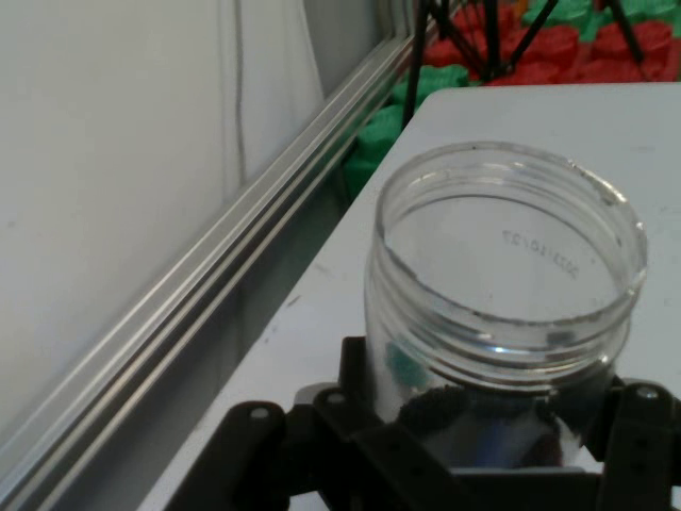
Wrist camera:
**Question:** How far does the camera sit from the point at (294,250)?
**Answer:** The camera is 42.1 inches from the point at (294,250).

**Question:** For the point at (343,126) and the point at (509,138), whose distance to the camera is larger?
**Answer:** The more distant is the point at (343,126).

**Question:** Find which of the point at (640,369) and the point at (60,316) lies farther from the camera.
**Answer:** Looks like the point at (60,316).

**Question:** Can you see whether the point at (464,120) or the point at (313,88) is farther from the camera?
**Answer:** The point at (313,88) is further away.

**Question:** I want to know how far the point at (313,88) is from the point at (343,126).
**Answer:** Approximately 3.8 inches.

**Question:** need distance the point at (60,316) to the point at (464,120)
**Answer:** They're about 22.0 inches apart.

